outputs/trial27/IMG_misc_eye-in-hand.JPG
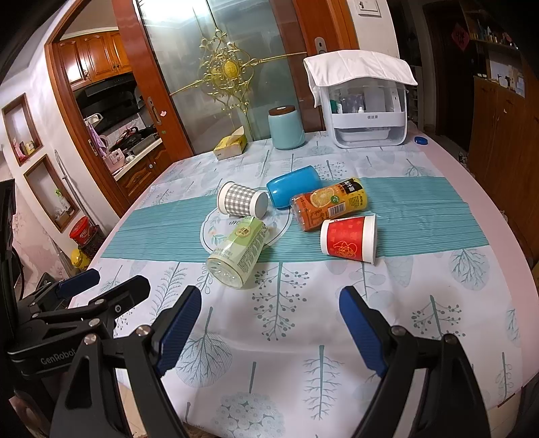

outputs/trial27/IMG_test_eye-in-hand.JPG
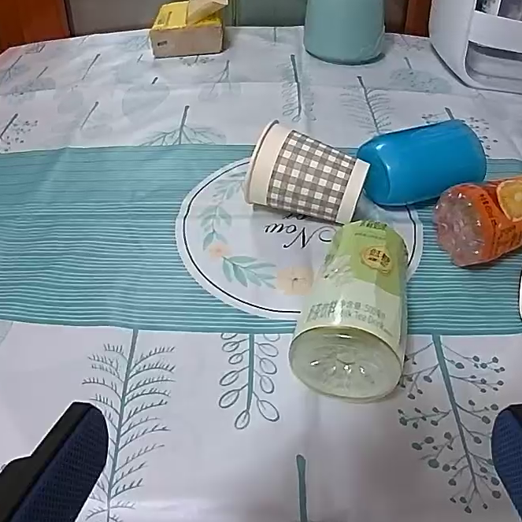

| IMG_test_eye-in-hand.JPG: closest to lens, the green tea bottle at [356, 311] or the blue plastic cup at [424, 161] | the green tea bottle |
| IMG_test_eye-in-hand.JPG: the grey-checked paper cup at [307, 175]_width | 6.2 centimetres |
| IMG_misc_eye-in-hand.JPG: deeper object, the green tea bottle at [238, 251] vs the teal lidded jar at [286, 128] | the teal lidded jar |
